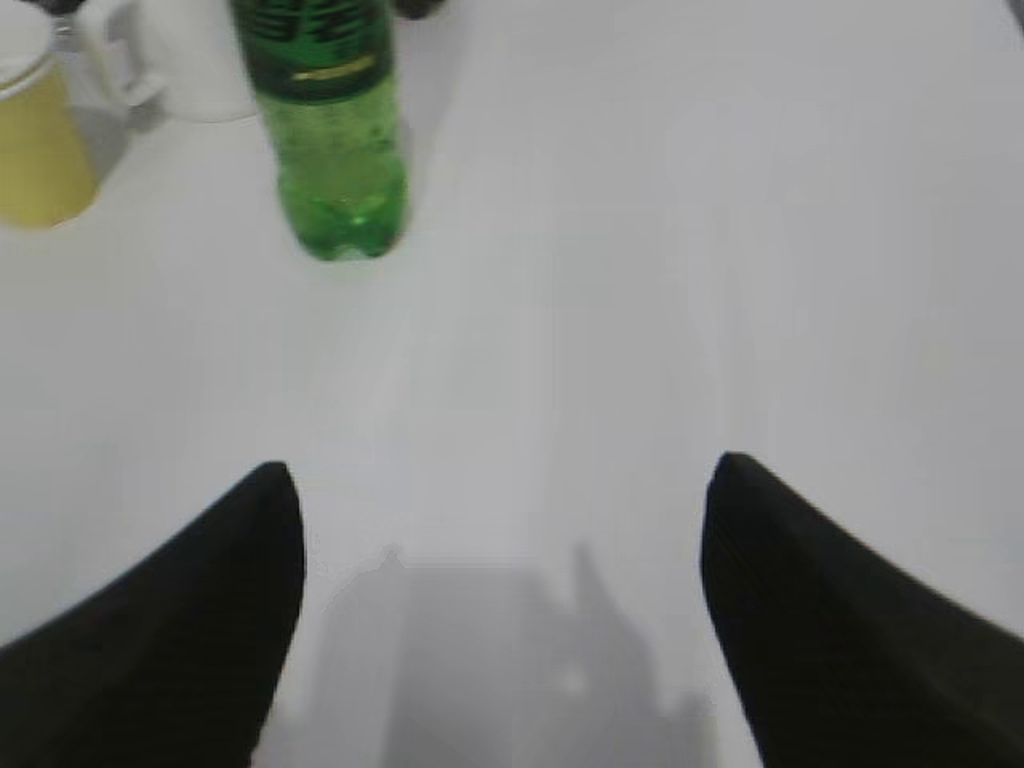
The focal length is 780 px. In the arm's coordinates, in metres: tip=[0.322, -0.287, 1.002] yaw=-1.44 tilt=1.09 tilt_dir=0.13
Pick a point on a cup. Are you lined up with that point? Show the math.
Cup: at (48, 180)
Going straight down, the gripper lands at: (506, 754)
Offset right in the image ≈ -0.203 m
Offset up in the image ≈ 0.234 m
Image right, in the arm's axes = (cos(yaw), sin(yaw)) = (cos(-1.44), sin(-1.44)) = (0.130, -0.991)
Image up, in the arm's axes = (-sin(yaw), cos(yaw)) = (0.991, 0.130)
Move = offset right × image right + offset up × image up = -0.203 × (0.130, -0.991) + 0.234 × (0.991, 0.130) = (0.206, 0.232) m
Goal = tip + move = (0.322, -0.287) + (0.206, 0.232) = (0.528, -0.055) m
Distance to move = √(0.206² + 0.232²) = 0.310 m
Lined up (within 0.02 m)? 0.310 ≥ 0.02, so no
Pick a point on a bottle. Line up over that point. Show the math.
Bottle: at (357, 196)
Going straight down, the gripper lands at: (506, 754)
Offset right in the image ≈ -0.060 m
Offset up in the image ≈ 0.210 m
Image right, in the arm's axes = (cos(yaw), sin(yaw)) = (cos(-1.44), sin(-1.44)) = (0.130, -0.991)
Image up, in the arm's axes = (-sin(yaw), cos(yaw)) = (0.991, 0.130)
Move = offset right × image right + offset up × image up = -0.060 × (0.130, -0.991) + 0.210 × (0.991, 0.130) = (0.200, 0.087) m
Goal = tip + move = (0.322, -0.287) + (0.200, 0.087) = (0.522, -0.200) m
Distance to move = √(0.200² + 0.087²) = 0.218 m
Lined up to begin with (within 0.02 m)? 0.218 ≥ 0.02, so no
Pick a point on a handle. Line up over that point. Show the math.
Handle: at (133, 80)
Going straight down, the gripper lands at: (506, 754)
Offset right in the image ≈ -0.176 m
Offset up in the image ≈ 0.292 m
Image right, in the arm's axes = (cos(yaw), sin(yaw)) = (cos(-1.44), sin(-1.44)) = (0.130, -0.991)
Image up, in the arm's axes = (-sin(yaw), cos(yaw)) = (0.991, 0.130)
Move = offset right × image right + offset up × image up = -0.176 × (0.130, -0.991) + 0.292 × (0.991, 0.130) = (0.266, 0.212) m
Goal = tip + move = (0.322, -0.287) + (0.266, 0.212) = (0.588, -0.075) m
Distance to move = √(0.266² + 0.212²) = 0.340 m
Lined up to begin with (within 0.02 m)? 0.340 ≥ 0.02, so no
